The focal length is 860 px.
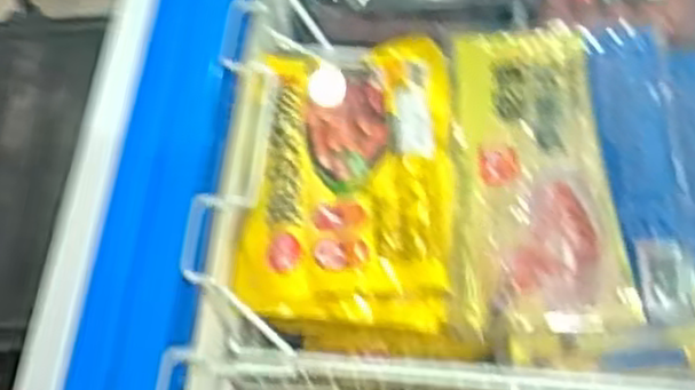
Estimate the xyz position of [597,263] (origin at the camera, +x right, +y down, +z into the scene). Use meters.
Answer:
(0.190, 0.052, 0.646)

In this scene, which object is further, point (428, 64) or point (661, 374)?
point (428, 64)

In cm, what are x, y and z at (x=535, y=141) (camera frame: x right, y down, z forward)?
(15.4, -4.4, 69.7)

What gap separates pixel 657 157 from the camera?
26.69 inches

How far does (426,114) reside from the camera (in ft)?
2.28

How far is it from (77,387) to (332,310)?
0.19 metres

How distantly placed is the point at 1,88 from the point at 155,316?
379 mm

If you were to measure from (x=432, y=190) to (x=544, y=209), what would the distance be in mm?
92

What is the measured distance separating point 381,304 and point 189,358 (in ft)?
0.51

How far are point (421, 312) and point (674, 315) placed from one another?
0.18m

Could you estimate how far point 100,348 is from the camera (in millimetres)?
566

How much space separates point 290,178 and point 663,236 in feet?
0.95

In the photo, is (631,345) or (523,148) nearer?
(631,345)

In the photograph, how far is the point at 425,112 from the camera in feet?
2.28

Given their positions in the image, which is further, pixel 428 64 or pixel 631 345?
pixel 428 64

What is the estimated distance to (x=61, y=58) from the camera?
2.702ft

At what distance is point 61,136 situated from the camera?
80.6 centimetres

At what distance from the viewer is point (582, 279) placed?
640mm

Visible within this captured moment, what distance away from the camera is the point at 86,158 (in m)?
0.53

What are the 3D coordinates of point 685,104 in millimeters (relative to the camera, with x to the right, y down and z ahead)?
(279, -75, 695)

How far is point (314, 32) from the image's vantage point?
77.5 centimetres
